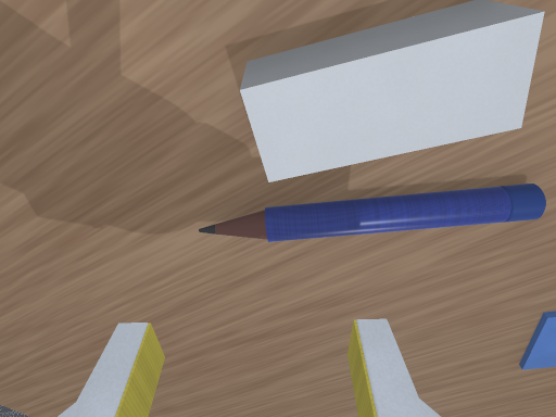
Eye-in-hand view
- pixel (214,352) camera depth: 0.219 meters
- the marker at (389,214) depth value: 0.134 meters
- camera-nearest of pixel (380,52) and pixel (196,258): pixel (380,52)
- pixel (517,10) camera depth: 0.083 meters
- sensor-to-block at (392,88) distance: 0.088 meters
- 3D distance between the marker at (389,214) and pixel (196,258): 0.094 meters
